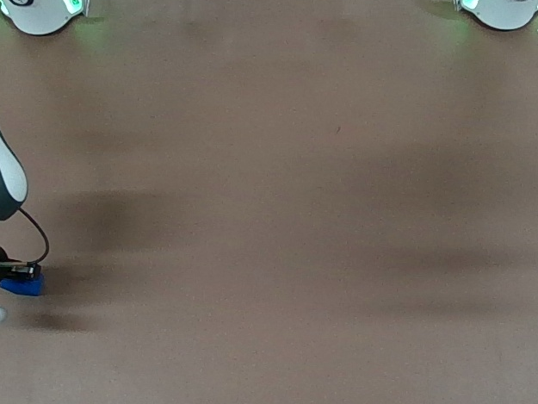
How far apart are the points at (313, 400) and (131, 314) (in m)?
0.372
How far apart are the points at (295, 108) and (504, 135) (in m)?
0.439
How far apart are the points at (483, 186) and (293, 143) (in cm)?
39.5
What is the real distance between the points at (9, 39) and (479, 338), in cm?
118.7
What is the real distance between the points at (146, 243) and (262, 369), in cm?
33.2
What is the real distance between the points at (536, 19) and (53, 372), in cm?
125.2
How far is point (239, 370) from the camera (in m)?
1.030
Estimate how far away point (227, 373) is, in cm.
102.8
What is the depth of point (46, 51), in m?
1.287
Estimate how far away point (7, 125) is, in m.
1.222
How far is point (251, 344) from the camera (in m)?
1.045
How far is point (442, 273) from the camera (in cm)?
108.2
